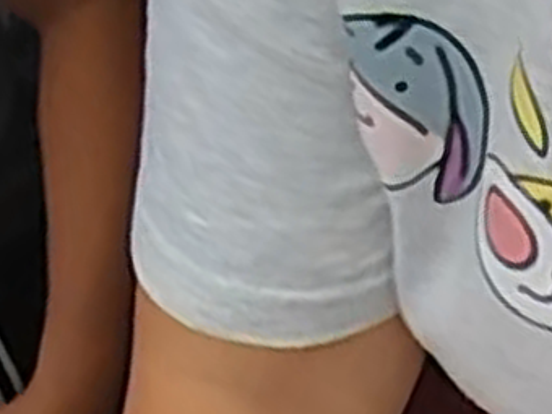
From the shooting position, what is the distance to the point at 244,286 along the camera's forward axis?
0.338 metres

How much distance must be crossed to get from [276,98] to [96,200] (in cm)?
34.9

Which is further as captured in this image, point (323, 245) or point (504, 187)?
point (323, 245)

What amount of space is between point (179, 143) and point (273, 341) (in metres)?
0.061

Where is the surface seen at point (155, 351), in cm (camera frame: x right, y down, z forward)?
(-3.6, 4.3, 37.1)

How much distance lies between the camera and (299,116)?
0.309m

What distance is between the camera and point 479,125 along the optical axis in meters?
0.285

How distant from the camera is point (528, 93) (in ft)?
0.815

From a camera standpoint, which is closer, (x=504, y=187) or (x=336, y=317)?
(x=504, y=187)

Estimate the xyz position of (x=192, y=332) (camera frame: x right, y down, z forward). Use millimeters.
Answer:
(-24, 36, 360)

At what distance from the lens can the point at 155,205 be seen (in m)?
0.350

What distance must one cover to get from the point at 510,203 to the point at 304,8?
6.9cm

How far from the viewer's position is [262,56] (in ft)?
0.994

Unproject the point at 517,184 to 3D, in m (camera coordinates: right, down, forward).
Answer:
(0.052, -0.005, 0.261)

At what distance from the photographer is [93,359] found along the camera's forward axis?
63.7 cm

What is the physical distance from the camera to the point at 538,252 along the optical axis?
10.49 inches

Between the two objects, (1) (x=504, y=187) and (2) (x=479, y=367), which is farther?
(2) (x=479, y=367)

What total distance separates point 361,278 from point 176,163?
5.9 cm

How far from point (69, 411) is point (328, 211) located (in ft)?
1.120

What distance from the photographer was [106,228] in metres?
0.645

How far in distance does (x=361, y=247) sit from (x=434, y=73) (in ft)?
0.230
